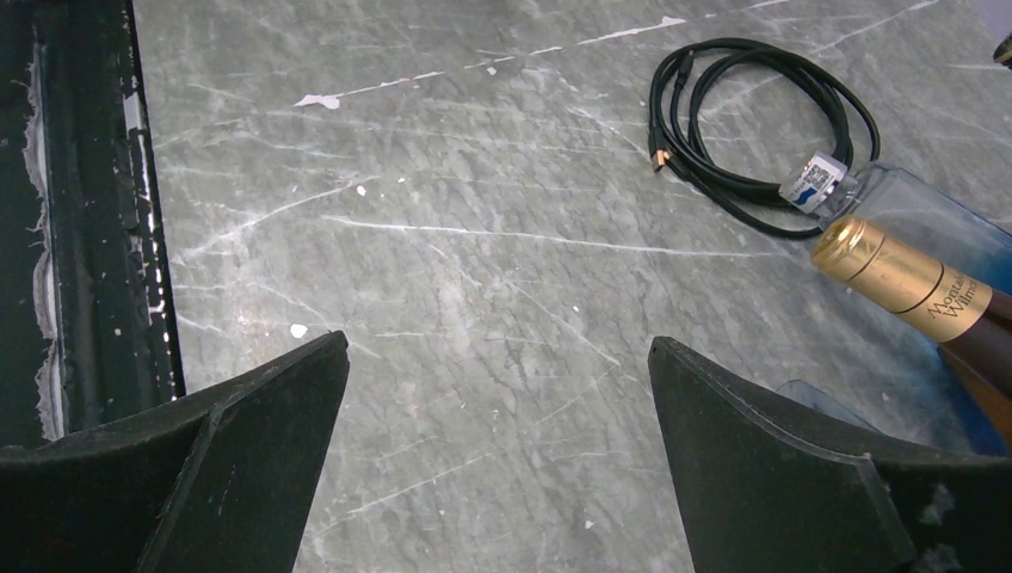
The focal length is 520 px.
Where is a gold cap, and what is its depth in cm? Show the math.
Position in the image: (858, 256)
Edge pixels: (861, 293), (892, 238)
Size in pixels = sqrt((892 - 861)**2 + (293 - 238)**2) = 63 px
Physical size ~ 2.6 cm
Depth = focal length * physical size / size in pixels = 520 * 2.6 / 63 = 21.5 cm
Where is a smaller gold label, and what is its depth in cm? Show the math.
Position in the image: (943, 316)
Edge pixels: (933, 291), (970, 326)
Size in pixels = sqrt((970 - 933)**2 + (326 - 291)**2) = 51 px
Physical size ~ 2.0 cm
Depth = focal length * physical size / size in pixels = 520 * 2.0 / 51 = 20.4 cm
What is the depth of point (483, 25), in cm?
42.3
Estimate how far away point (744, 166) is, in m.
0.40
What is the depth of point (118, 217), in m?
0.35
